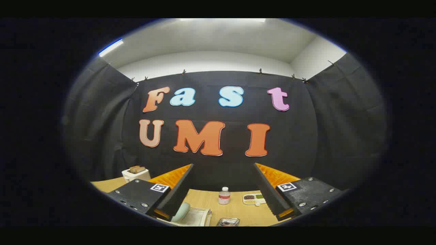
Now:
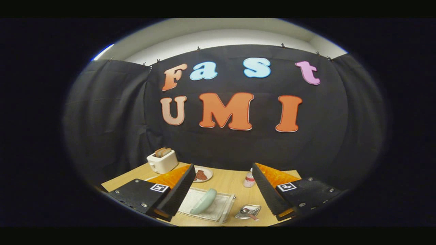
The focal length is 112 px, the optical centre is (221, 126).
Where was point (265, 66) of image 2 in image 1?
[238, 95]
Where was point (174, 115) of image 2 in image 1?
[151, 137]
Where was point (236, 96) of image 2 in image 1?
[209, 124]
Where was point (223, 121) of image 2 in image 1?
[196, 147]
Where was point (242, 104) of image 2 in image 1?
[213, 132]
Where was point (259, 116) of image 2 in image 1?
[229, 143]
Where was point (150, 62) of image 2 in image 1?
[138, 78]
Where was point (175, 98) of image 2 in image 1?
[153, 121]
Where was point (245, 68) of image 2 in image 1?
[220, 97]
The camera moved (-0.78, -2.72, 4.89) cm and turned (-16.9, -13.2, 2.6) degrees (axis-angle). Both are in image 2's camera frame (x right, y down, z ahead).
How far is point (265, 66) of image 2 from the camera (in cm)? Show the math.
In image 1: (238, 95)
Lens distortion: too large to triangulate
Depth by eye ≈ 55.1 cm
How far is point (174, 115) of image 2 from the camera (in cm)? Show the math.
In image 1: (151, 137)
Lens distortion: too large to triangulate
Depth by eye ≈ 80.9 cm
